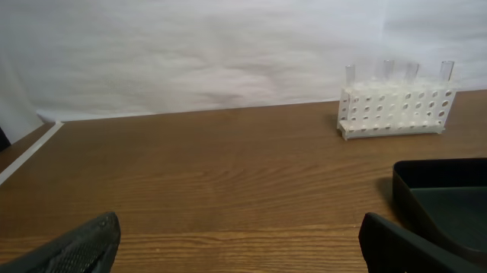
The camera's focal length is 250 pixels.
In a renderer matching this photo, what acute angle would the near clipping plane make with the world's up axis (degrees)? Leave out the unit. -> 30
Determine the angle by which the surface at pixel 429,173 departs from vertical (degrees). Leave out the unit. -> 6
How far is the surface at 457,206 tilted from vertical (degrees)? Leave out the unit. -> 88
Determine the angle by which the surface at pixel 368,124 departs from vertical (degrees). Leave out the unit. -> 1
